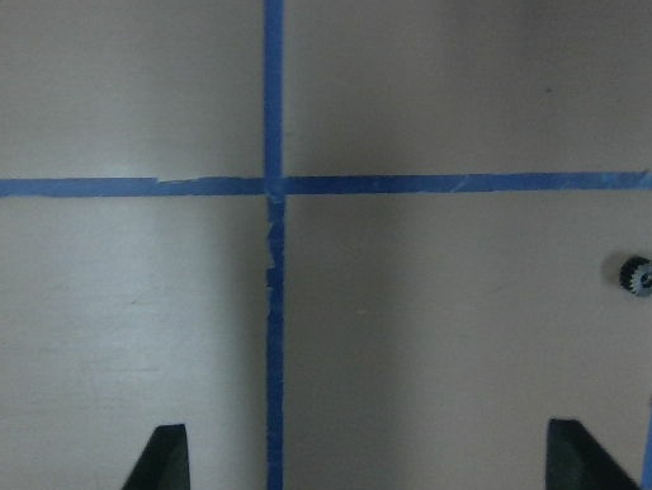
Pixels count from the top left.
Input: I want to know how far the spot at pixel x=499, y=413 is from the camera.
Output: It's about 36.9 centimetres away.
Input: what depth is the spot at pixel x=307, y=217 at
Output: 32.8 centimetres.
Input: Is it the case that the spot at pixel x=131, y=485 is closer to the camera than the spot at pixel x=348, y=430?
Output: Yes.
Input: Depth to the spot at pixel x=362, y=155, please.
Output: It's 32.2 centimetres away.
